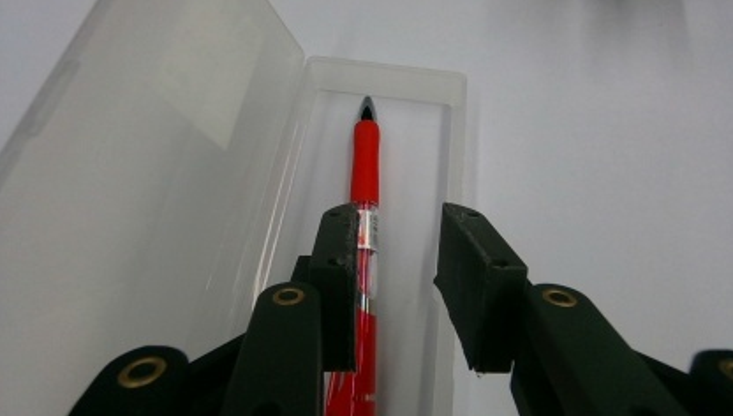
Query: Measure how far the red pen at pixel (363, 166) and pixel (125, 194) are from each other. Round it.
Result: approx. 9 centimetres
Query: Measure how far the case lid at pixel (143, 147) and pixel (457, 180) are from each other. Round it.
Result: approx. 12 centimetres
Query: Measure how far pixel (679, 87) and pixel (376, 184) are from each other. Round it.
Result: approx. 17 centimetres
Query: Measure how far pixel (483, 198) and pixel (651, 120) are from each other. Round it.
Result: approx. 10 centimetres
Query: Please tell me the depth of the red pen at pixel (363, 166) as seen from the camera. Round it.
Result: approx. 16 centimetres
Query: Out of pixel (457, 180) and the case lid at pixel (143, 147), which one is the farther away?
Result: pixel (457, 180)
